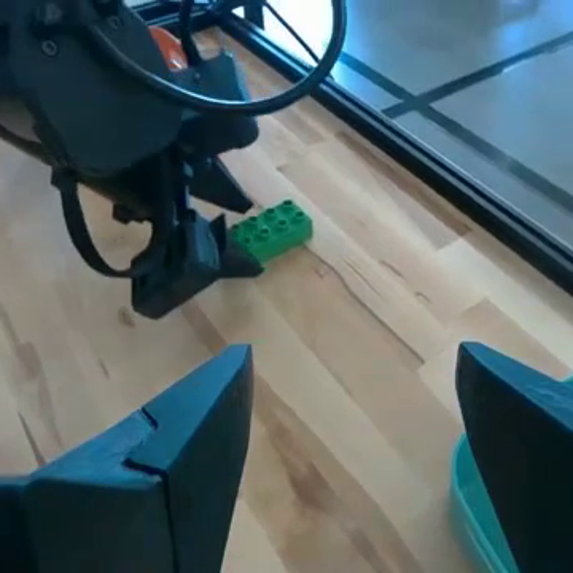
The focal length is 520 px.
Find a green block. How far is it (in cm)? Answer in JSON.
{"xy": [274, 231], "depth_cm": 40.0}
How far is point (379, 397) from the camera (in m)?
0.331
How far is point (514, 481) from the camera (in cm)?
8.3
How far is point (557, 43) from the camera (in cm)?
237.2
